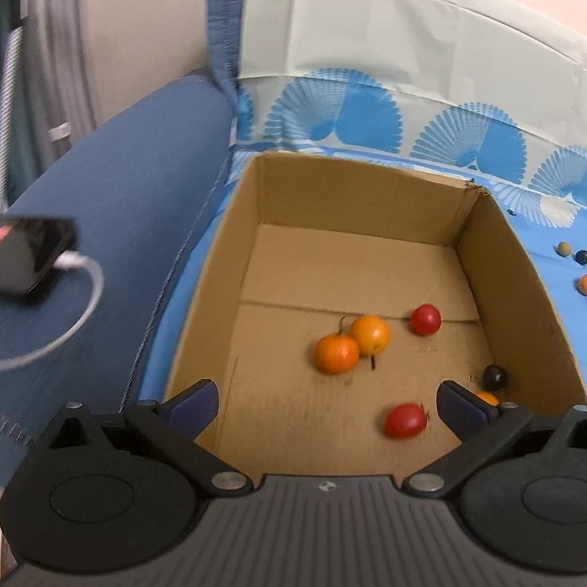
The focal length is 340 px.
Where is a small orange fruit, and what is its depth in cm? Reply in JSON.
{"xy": [337, 351], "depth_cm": 28.1}
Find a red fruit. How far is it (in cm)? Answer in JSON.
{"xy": [425, 319], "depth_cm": 32.5}
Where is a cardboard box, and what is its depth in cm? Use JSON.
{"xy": [317, 239], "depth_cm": 41.0}
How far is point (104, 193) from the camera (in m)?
0.246
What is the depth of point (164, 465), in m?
0.060
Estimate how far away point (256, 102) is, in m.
0.527
